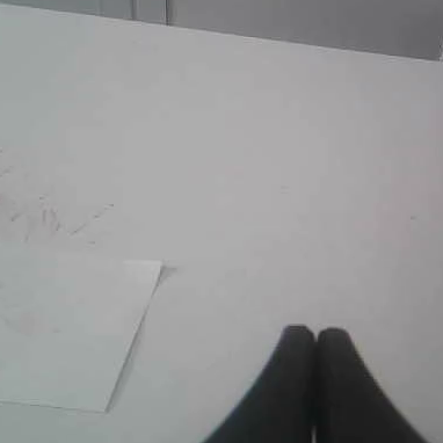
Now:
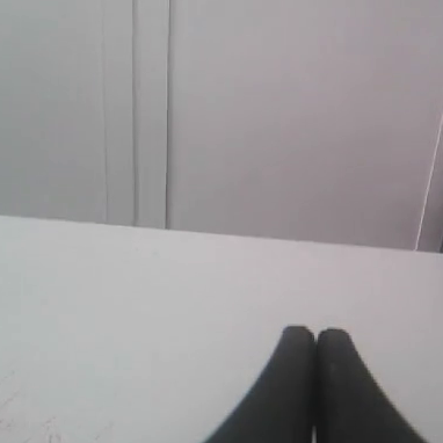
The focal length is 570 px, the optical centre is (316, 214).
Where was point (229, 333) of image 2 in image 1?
[236, 127]
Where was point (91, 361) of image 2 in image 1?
[85, 144]
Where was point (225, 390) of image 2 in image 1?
[233, 179]
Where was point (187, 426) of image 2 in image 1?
[192, 210]
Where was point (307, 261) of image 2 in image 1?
[323, 62]
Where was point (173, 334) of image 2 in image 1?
[175, 124]
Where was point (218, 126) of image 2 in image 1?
out of view
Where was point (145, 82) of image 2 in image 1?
out of view
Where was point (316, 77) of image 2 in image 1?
out of view
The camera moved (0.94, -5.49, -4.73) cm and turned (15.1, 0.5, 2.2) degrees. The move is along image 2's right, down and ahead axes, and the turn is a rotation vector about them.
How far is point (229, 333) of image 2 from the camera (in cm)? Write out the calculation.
Same point in image 1: (236, 127)
Lens distortion: small
Corrected for the turn = (236, 127) rotated by (-15.1, -0.5, -2.2) degrees = (231, 281)
Disparity in y = 281 - 333 = -52 px
Pixels from centre = 281 - 214 = 67 px
Depth = (focal length * move down - pixels from centre * move ahead) / disparity = (570 * (-5.49) - 67 * (-4.73)) / (-52) = (-3129.3 - (-316.91)) / (-52) = -2812.39 / (-52) = 54.1 cm
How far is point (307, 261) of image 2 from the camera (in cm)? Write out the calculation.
Same point in image 1: (323, 62)
Lens distortion: small
Corrected for the turn = (323, 62) rotated by (-15.1, -0.5, -2.2) degrees = (315, 216)
Disparity in y = 216 - 261 = -45 px
Pixels from centre = 216 - 214 = 2 px
Depth = (focal length * move down - pixels from centre * move ahead) / disparity = (570 * (-5.49) - 2 * (-4.73)) / (-45) = (-3129.3 - (-9.46)) / (-45) = -3119.84 / (-45) = 69.3 cm
